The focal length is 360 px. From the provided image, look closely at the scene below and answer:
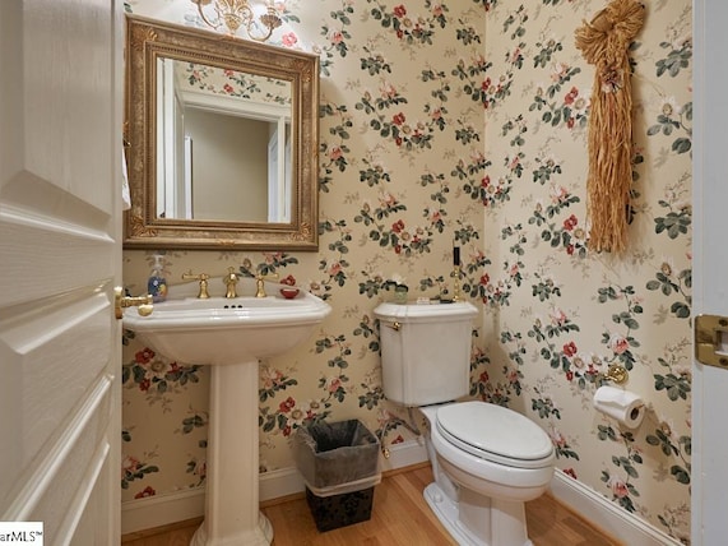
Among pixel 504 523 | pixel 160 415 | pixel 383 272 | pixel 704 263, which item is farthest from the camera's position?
pixel 383 272

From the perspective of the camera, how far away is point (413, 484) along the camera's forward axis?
1.66 metres

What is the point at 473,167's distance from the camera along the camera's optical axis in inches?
75.5

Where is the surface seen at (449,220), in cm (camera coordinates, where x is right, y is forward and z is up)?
(45, 187, 28)

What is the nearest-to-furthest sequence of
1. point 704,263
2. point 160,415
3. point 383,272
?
point 704,263 < point 160,415 < point 383,272

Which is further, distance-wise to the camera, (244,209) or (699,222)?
(244,209)

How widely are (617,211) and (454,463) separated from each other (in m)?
1.05

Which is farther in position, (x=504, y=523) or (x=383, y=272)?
(x=383, y=272)

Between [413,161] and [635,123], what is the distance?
2.94 ft

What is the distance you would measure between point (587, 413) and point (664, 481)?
30 cm

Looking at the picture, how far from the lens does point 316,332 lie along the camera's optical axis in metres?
1.63

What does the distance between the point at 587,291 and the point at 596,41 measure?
945 mm

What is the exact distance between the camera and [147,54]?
1353 mm

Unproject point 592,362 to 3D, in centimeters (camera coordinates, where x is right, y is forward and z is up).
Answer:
(90, 138, -35)

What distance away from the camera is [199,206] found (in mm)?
1458

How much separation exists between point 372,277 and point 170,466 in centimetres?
112

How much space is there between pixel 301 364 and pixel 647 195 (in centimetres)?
147

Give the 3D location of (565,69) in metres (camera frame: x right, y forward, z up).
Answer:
(0.84, 1.48, 0.85)

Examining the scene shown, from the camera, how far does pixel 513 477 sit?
1081 mm

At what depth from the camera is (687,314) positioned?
109 centimetres

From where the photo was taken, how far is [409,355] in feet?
5.14

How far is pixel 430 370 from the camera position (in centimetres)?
159
